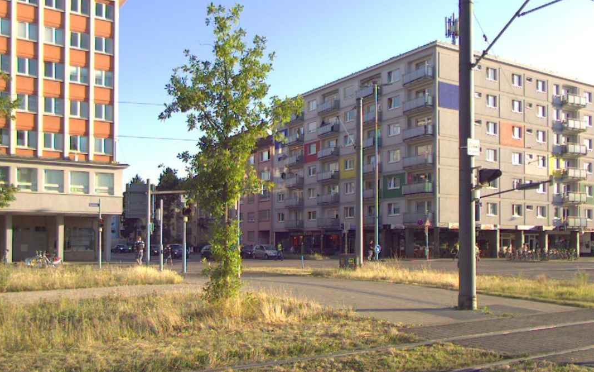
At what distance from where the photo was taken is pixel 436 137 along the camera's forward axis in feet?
188

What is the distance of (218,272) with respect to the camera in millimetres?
10140

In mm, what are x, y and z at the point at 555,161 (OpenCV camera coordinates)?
(30515, -2611, 68898)

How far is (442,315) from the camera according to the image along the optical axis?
10657 mm

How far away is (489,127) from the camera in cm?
6331

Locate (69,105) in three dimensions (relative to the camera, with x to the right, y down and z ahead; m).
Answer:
(-20.96, -7.13, 49.71)

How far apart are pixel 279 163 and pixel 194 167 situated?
228 ft

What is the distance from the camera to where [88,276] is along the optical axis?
1601 cm

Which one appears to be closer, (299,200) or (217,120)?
(217,120)

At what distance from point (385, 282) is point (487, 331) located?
755cm

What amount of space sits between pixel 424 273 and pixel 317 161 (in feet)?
173

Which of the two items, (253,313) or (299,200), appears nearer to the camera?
(253,313)

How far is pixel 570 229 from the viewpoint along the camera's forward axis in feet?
232

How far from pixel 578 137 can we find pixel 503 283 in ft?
208

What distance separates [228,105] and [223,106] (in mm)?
747

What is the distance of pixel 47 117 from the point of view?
43986 millimetres

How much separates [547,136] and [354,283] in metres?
59.8

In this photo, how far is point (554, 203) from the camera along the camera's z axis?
68.5 meters

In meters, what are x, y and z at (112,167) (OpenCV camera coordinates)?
(-15.91, -1.59, 46.35)

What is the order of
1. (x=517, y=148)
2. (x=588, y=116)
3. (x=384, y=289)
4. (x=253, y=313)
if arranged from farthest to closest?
(x=588, y=116), (x=517, y=148), (x=384, y=289), (x=253, y=313)

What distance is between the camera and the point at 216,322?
9.16 meters

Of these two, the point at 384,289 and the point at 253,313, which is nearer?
the point at 253,313

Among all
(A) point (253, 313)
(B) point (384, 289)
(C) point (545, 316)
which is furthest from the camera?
(B) point (384, 289)
